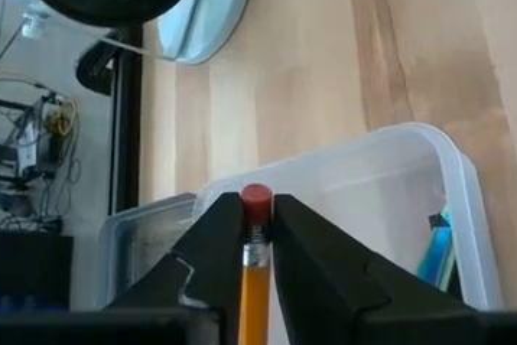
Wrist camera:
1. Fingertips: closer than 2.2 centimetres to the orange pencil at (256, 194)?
Yes
